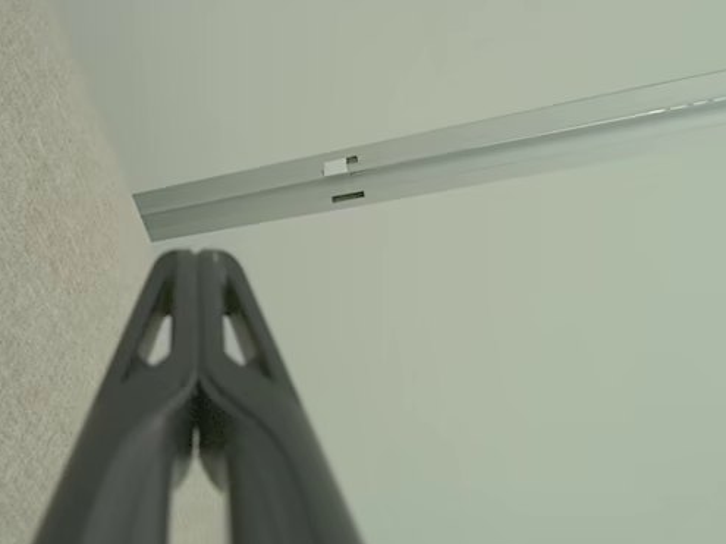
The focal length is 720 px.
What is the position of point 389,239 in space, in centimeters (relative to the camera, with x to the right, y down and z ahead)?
(2.7, -3.7, 83.5)

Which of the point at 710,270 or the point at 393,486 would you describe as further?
the point at 393,486

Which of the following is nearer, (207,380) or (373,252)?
(207,380)

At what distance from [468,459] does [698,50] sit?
569 mm

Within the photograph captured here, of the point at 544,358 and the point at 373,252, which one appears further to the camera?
the point at 544,358

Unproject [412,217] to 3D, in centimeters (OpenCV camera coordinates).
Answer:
(5.1, -6.0, 82.1)

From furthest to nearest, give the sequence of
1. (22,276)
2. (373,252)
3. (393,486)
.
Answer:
(393,486) > (373,252) > (22,276)

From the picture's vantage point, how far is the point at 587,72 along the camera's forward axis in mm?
738

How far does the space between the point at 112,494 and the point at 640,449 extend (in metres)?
1.068

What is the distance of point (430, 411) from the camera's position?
0.984 meters

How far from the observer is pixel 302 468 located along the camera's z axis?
2.72 inches

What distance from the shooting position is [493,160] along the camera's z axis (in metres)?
0.789

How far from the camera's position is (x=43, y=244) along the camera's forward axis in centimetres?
28.6

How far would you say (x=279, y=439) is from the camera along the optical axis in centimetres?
7.1

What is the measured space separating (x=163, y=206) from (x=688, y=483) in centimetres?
78.5

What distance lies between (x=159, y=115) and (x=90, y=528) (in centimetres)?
70.3

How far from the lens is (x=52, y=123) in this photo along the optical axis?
0.317 metres

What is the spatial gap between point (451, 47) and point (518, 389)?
0.454 m

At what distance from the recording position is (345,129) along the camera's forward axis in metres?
0.745

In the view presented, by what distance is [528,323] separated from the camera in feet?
3.003

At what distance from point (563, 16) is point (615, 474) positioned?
0.633 m

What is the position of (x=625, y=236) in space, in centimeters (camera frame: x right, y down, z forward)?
(27.0, -3.9, 85.8)

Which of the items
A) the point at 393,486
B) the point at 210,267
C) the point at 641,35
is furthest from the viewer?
the point at 393,486
